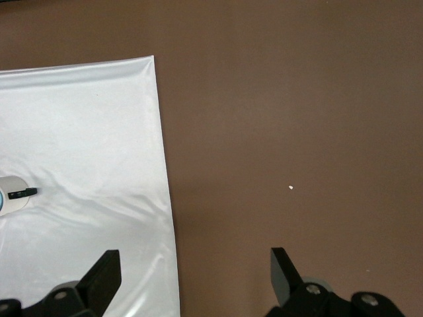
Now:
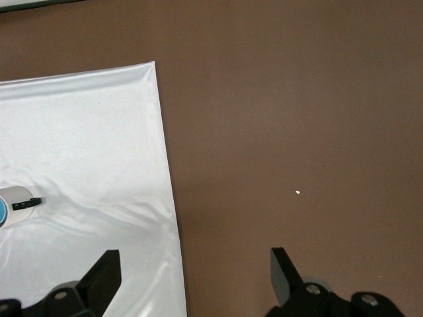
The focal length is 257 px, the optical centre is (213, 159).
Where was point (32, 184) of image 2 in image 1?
[28, 174]
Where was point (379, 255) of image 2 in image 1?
[367, 251]
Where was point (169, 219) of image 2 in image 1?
[164, 211]
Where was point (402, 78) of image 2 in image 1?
[394, 80]
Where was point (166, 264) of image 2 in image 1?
[161, 256]
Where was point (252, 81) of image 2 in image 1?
[249, 78]
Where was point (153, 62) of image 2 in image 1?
[152, 56]
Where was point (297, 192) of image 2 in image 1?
[291, 187]
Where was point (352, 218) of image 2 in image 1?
[343, 214]
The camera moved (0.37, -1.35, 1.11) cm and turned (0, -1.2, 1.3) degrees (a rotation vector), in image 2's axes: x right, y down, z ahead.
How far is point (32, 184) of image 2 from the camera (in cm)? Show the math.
Match in image 1: (28, 174)
Lens distortion: small
With the camera's turn undone = (28, 174) rotated by (0, 1.2, -1.3) degrees = (36, 178)
Shift in y = 178 - 184 = -6 px, too small to triangulate
Depth by eye: about 63.3 cm
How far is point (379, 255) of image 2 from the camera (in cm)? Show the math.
Match in image 1: (367, 251)
Lens distortion: small
With the camera's turn undone = (367, 251) rotated by (0, 1.2, -1.3) degrees = (376, 249)
Shift in y = 249 - 255 = -6 px, too small to triangulate
Depth by eye: about 62.2 cm
